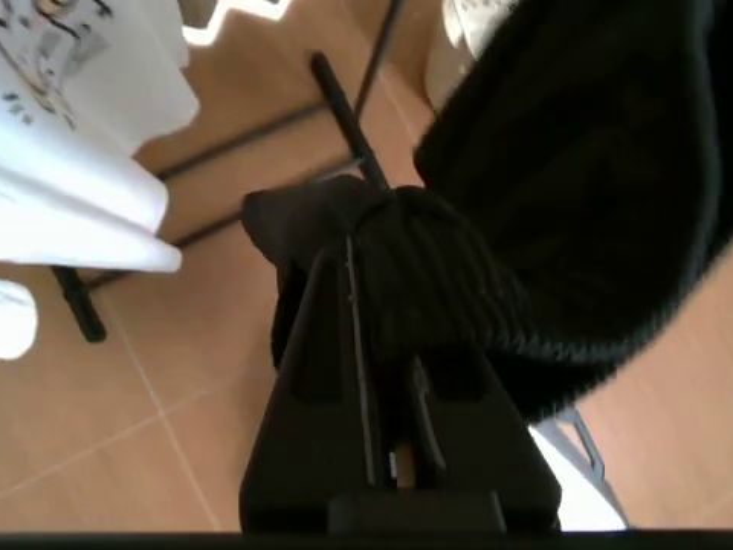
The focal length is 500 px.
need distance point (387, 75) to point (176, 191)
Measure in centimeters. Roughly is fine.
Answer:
The distance from point (387, 75) to point (176, 191) is 59 cm.
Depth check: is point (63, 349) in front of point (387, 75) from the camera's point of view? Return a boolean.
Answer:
true
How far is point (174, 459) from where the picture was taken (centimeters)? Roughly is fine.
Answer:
The image puts point (174, 459) at a depth of 110 cm.
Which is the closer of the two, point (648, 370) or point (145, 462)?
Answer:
Between point (145, 462) and point (648, 370), the nearer to the camera turns out to be point (145, 462).
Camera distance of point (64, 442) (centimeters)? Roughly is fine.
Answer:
The distance between the lens and point (64, 442) is 106 cm.
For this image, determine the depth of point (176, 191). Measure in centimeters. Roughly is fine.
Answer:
As far as I can tell, point (176, 191) is 113 cm from the camera.
